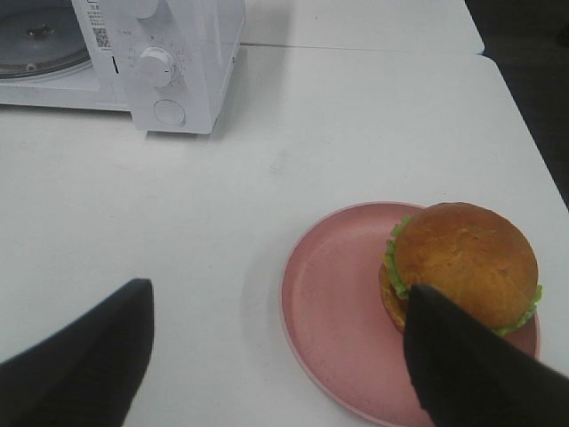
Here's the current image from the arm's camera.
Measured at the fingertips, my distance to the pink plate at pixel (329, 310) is 26.8 cm.
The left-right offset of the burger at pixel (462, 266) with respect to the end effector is 11.6 cm to the right.
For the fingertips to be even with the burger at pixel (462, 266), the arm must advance 14.5 cm.
